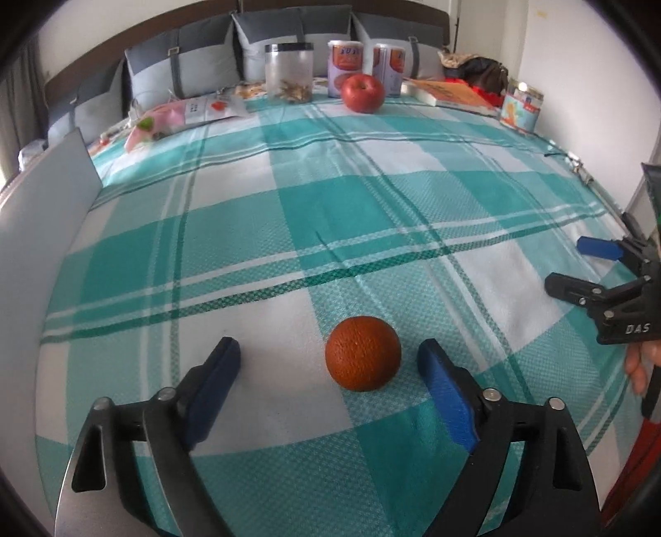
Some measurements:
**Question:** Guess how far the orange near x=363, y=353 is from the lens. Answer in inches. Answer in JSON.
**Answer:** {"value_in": 3.6}

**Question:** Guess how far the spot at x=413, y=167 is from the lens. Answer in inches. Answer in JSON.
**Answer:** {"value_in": 8.7}

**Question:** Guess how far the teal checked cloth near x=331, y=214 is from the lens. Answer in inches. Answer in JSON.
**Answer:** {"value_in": 6.8}

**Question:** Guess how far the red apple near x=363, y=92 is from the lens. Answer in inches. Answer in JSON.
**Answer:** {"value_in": 11.7}

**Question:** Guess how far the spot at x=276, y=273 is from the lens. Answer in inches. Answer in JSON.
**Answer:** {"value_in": 5.6}

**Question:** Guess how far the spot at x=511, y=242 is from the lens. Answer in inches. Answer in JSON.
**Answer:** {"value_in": 6.4}

